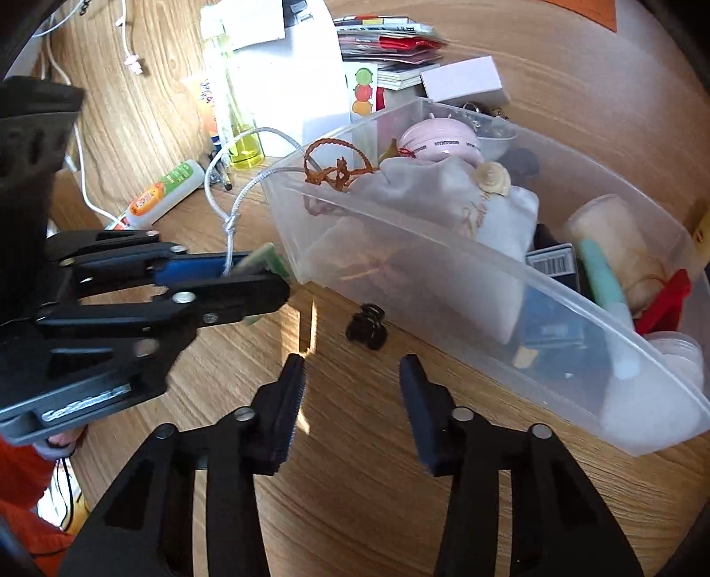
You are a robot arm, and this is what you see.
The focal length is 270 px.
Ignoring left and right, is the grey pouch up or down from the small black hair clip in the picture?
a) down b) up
b
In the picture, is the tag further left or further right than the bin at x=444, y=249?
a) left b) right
a
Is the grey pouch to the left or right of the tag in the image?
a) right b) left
a
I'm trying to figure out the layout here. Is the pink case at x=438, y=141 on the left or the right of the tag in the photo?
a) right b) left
a
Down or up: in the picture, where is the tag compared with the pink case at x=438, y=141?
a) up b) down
b
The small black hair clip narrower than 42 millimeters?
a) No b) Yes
b
